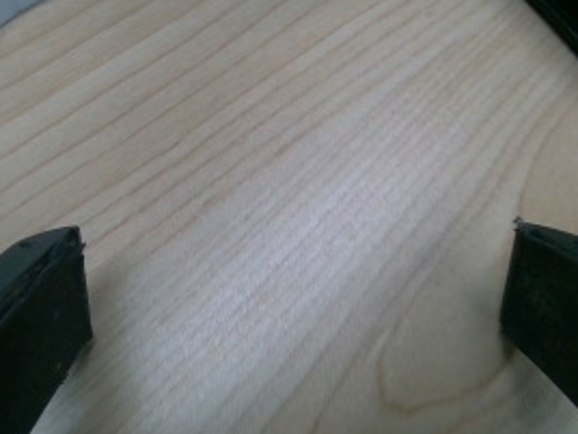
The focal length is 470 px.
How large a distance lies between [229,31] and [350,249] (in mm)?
72

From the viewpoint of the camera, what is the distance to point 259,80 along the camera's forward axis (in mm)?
124

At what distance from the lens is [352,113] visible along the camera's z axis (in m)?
0.121

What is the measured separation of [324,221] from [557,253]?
0.046 metres

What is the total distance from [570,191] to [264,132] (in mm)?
73

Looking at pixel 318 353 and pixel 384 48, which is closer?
pixel 318 353

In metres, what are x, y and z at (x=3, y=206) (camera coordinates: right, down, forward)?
(-0.067, -0.003, 0.103)

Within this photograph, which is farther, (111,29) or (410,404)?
(111,29)

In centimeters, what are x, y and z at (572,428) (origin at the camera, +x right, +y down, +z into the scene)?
(5.3, 4.0, 9.3)

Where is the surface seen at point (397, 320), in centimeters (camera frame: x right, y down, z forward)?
(2.2, 2.1, 9.9)

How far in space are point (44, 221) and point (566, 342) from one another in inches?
4.08

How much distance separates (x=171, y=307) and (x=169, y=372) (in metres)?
0.013

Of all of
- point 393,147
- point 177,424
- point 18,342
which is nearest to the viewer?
point 18,342

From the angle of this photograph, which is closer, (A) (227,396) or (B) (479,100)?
(A) (227,396)

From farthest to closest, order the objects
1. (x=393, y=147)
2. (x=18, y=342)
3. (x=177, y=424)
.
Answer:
(x=393, y=147) → (x=177, y=424) → (x=18, y=342)

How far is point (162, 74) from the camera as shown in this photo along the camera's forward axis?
0.402 ft

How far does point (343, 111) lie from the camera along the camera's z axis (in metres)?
0.121

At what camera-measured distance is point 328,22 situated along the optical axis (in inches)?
5.31

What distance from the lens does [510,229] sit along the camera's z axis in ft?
0.361

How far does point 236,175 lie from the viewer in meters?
0.111

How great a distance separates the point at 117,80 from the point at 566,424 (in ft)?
0.415

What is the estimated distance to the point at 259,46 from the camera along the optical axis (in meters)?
0.129

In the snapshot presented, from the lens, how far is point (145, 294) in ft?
0.317
